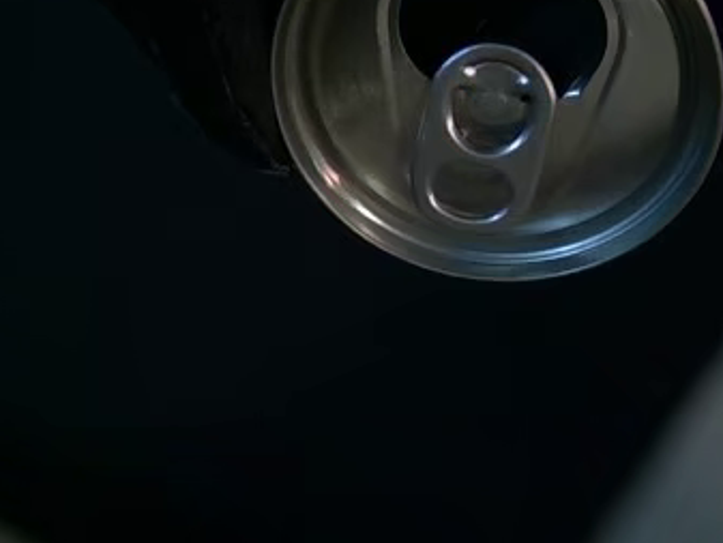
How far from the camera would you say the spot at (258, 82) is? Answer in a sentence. Measured from the camera, the spot at (258, 82) is 3.5 inches away.
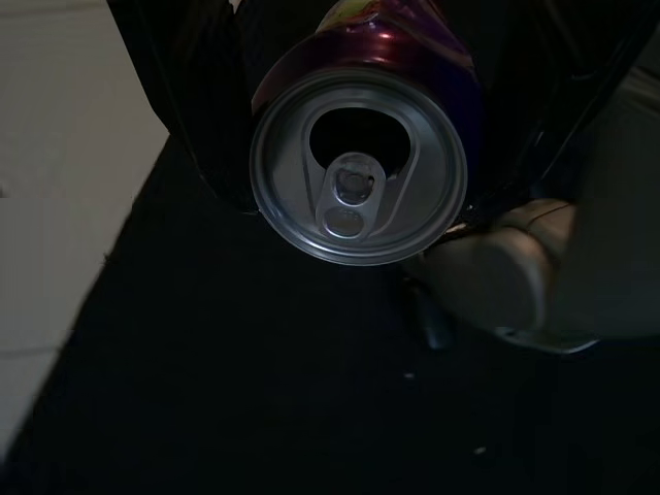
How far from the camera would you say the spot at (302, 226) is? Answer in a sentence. Measured from the camera, the spot at (302, 226) is 3.8 inches away.
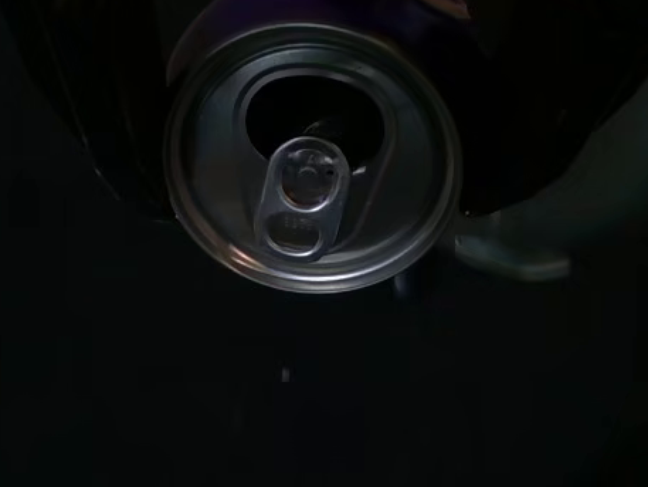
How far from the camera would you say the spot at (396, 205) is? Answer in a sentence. Measured from the camera, the spot at (396, 205) is 3.7 inches away.
